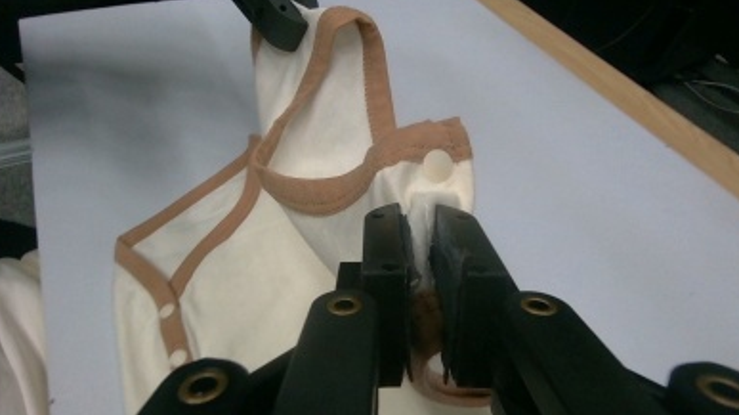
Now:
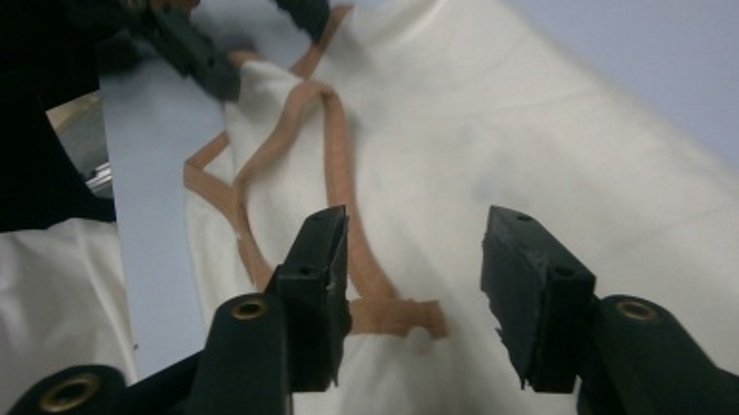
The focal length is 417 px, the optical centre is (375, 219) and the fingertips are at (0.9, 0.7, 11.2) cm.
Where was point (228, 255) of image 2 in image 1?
[149, 328]
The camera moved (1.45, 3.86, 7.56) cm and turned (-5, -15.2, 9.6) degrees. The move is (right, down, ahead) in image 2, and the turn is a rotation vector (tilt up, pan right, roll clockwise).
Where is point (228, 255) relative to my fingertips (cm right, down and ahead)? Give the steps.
In image 1: (149, 328)
Lens distortion: small
With the camera's turn undone = (149, 328) rotated by (5, 15.2, -9.6) degrees = (295, 305)
Parallax in x = 295 − 228 = 67 px
Pixels from centre = 295 − 375 = -80 px
Depth = (focal length × move right − pixels from centre × move ahead) ÷ parallax = (417 × 1.45 − (-80) × 7.56) ÷ 67 = (604.65 − (-604.8)) ÷ 67 = 1209.45 ÷ 67 = 18.1 cm
Right of the camera = (x − centre x) × depth ÷ focal length = (228 − 375) × 18.1 ÷ 417 = -6.4 cm
Down from the camera = (y − centre y) × depth ÷ focal length = (255 − 219) × 18.1 ÷ 417 = 1.6 cm
From the fingertips = (right, down, depth) − fingertips = (-6.4, 1.6, 18.1) − (0.9, 0.7, 11.2) = (-7.3, 0.9, 6.9) cm
Between the fingers? no
